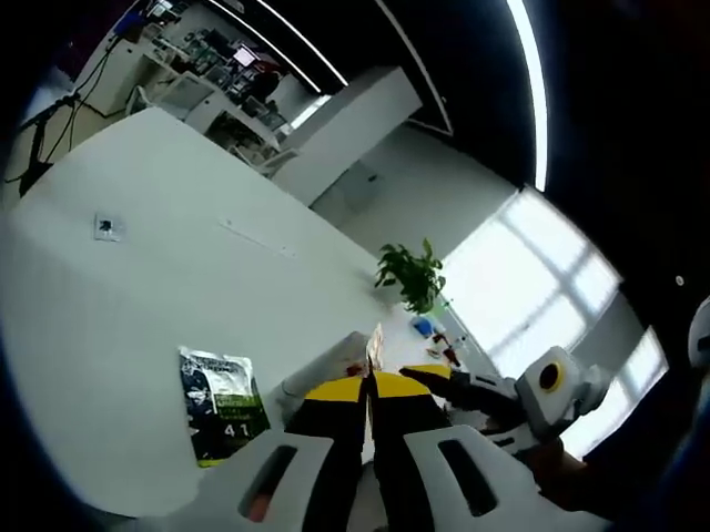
please estimate depth for the spot at (169, 331)
Tell me briefly. The depth is 0.23 m.
checking depth order, the spot at (406, 92) or the spot at (403, 360) nearer the camera? Tell me briefly. The spot at (403, 360), I think.
Is the spot at (371, 94) nearer than 1 m to the camera or not? Answer yes or no. No
Work out how far the spot at (511, 371) is from the camera's viewpoint. Tell me briefly. 1.84 m, roughly.
If I'm looking through this camera, how far away is the spot at (251, 423)? Tell me briefly. Close to 0.23 m.
